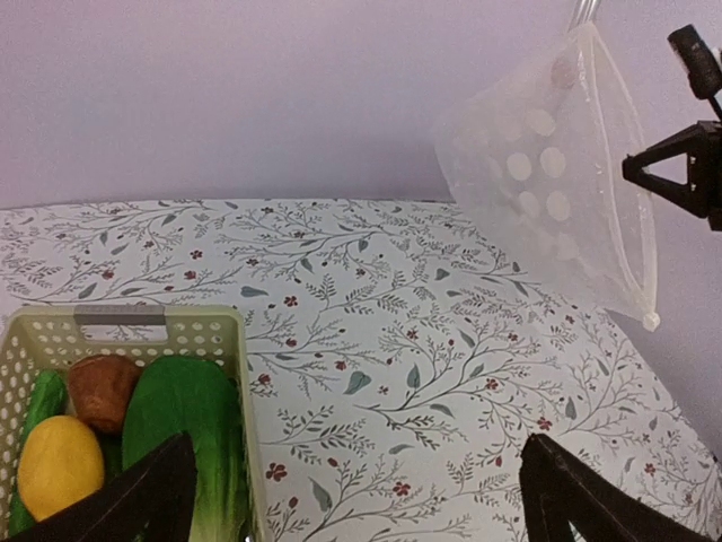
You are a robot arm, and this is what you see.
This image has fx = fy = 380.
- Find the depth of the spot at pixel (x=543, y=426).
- about 0.354 m
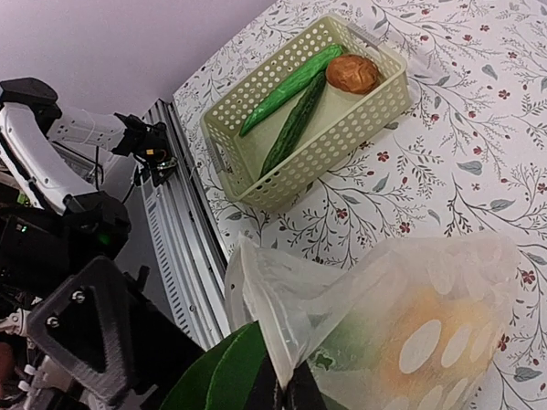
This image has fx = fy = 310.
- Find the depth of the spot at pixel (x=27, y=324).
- about 0.120 m
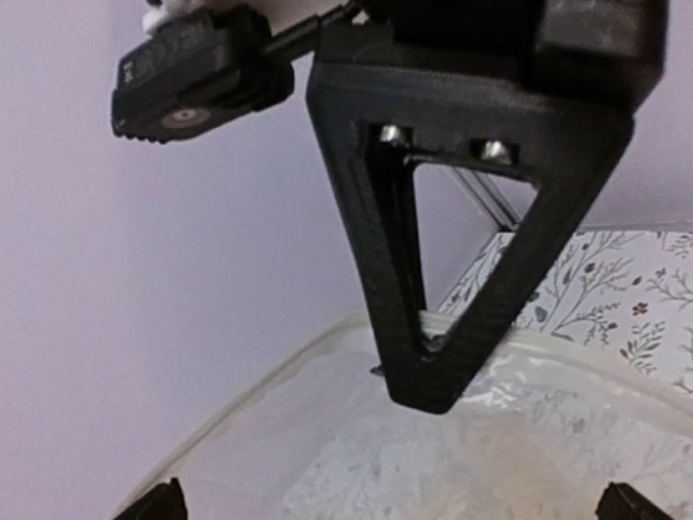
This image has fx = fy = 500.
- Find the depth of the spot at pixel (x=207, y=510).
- about 0.597 m
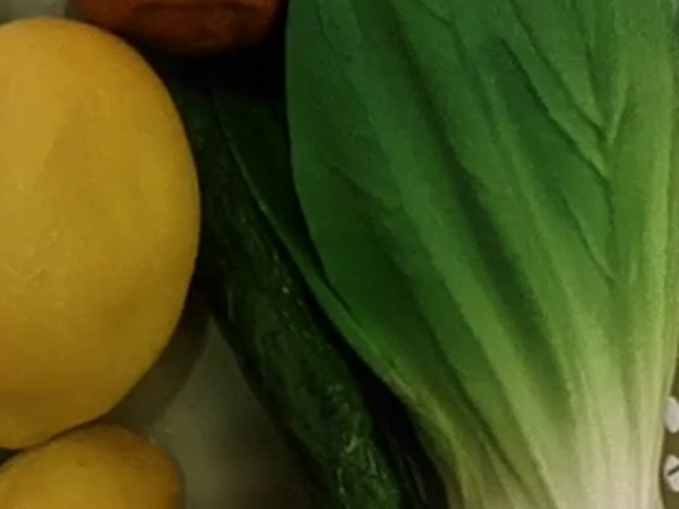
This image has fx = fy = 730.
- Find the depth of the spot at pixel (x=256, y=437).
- about 0.167 m
